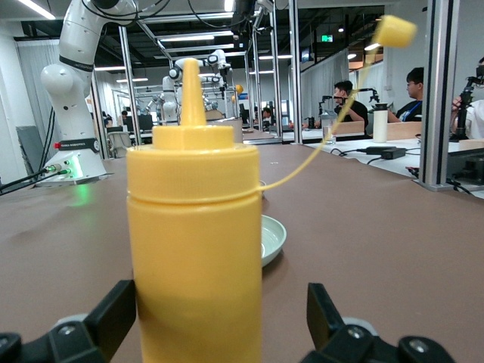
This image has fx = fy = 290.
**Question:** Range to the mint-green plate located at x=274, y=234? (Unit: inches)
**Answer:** 16.0 inches

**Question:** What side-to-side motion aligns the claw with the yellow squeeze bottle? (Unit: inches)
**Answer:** left 0.3 inches

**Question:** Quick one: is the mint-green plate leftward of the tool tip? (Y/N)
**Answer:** N

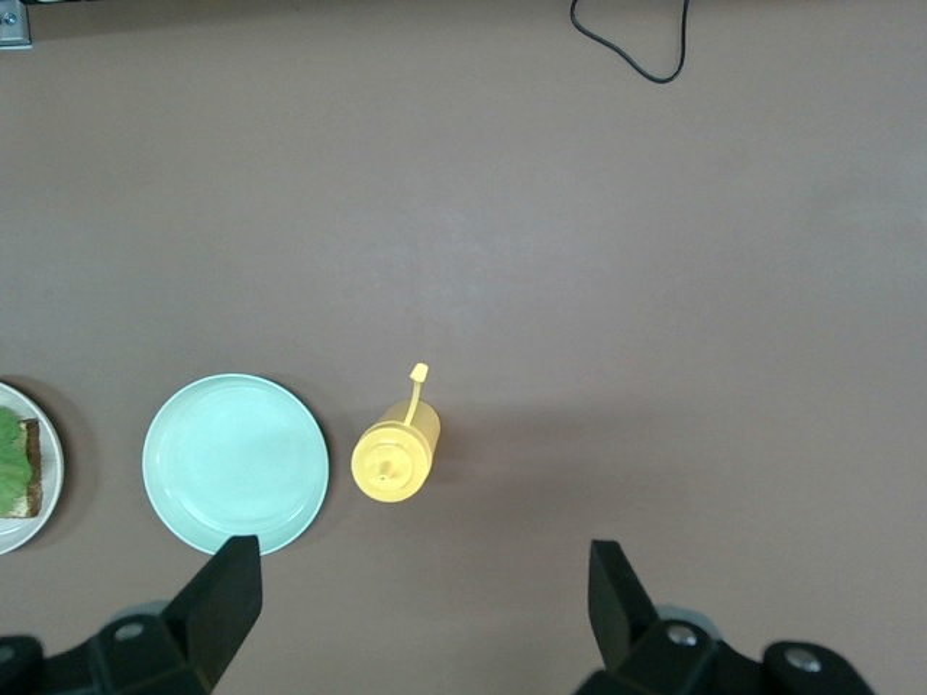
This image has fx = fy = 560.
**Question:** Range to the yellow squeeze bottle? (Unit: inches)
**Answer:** 17.3 inches

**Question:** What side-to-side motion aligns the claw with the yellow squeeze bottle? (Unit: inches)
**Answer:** left 1.8 inches

